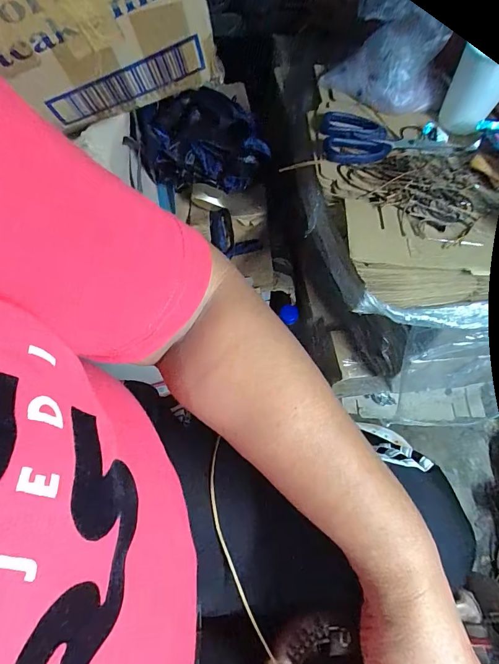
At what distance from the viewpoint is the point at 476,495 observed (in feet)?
2.259

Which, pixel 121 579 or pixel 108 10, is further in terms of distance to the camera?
pixel 108 10

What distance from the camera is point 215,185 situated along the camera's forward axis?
1.716ft

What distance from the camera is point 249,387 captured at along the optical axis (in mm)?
206

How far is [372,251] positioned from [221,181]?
26.2 centimetres

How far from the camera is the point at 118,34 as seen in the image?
0.321 metres

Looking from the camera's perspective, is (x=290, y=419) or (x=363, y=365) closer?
(x=290, y=419)

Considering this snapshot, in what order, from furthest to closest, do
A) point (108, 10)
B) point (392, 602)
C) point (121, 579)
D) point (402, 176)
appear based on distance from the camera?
point (402, 176), point (108, 10), point (392, 602), point (121, 579)

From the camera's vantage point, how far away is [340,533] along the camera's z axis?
0.679ft

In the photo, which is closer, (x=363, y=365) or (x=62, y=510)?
(x=62, y=510)

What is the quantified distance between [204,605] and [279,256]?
502 mm

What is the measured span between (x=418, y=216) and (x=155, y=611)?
396mm

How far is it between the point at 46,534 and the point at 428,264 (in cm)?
37.0

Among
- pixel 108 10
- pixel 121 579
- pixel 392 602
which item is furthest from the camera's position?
pixel 108 10

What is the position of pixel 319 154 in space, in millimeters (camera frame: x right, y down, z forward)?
(78, -200, 418)

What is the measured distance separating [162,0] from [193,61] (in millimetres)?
67

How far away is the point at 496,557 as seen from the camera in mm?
630

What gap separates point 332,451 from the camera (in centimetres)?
20.6

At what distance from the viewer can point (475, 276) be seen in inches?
14.61

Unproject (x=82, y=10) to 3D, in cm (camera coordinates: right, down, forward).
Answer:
(-13.2, -25.4, 29.3)

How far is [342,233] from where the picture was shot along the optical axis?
0.387m

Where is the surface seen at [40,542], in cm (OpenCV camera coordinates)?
(-6.5, 6.6, 11.6)

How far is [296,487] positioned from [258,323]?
0.320 ft
